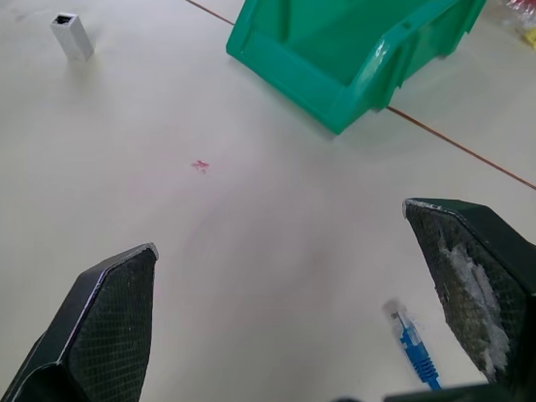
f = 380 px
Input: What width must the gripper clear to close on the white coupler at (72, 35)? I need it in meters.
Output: 0.024 meters.
